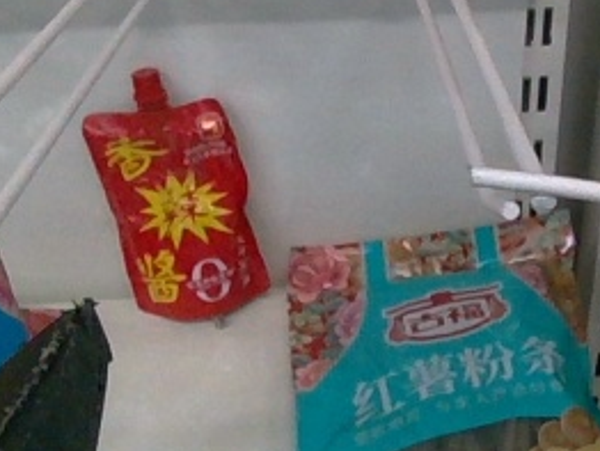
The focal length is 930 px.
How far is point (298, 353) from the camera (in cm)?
58.3
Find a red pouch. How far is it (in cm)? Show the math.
Position in the image: (170, 163)
Endpoints: (113, 213), (244, 172)
Apparent size = sqrt((244 - 113)^2 + (213 - 172)^2) = 137 px
Actual size: about 9.0 cm
Depth = focal length * actual size / apparent size = 930 * 9.0 / 137 = 61.1 cm
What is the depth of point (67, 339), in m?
0.090
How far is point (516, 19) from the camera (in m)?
0.588
